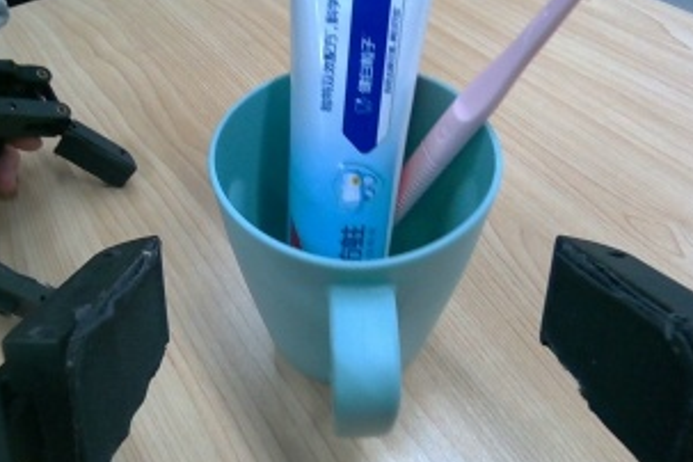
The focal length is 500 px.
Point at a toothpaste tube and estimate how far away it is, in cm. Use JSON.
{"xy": [357, 1], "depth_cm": 13.3}
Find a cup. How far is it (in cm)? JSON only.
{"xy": [348, 312], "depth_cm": 12.3}
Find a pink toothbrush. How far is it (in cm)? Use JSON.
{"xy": [472, 106], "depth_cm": 15.0}
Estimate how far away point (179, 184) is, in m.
0.283
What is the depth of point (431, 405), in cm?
19.8
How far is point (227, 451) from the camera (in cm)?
19.1
